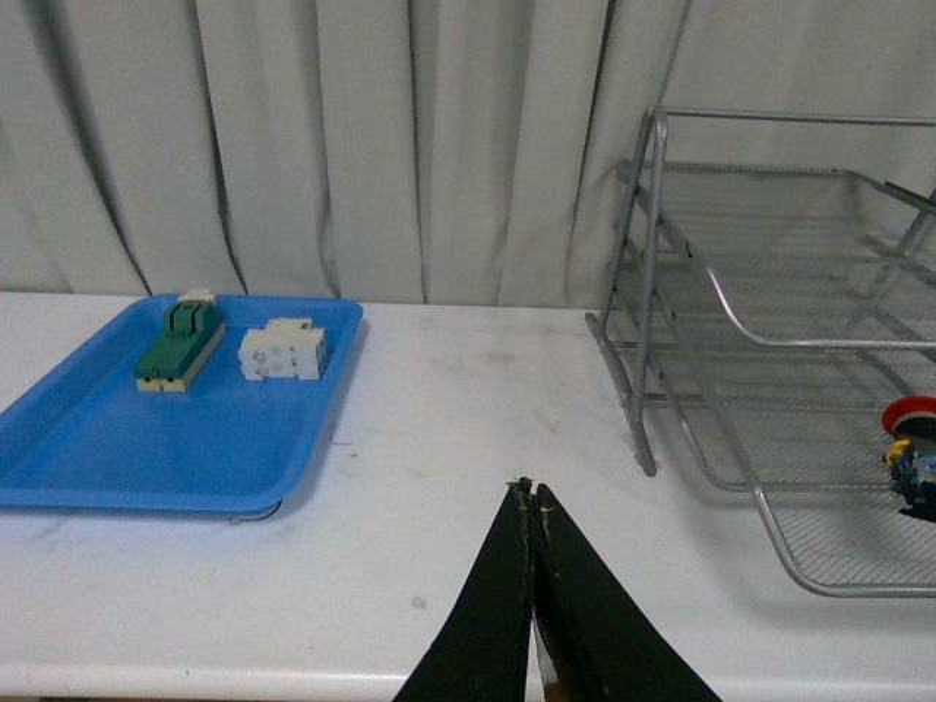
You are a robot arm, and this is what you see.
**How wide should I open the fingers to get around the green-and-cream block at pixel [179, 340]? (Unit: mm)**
Around 55 mm.

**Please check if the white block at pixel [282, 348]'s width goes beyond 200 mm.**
No.

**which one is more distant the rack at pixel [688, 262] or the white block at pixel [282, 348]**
The white block.

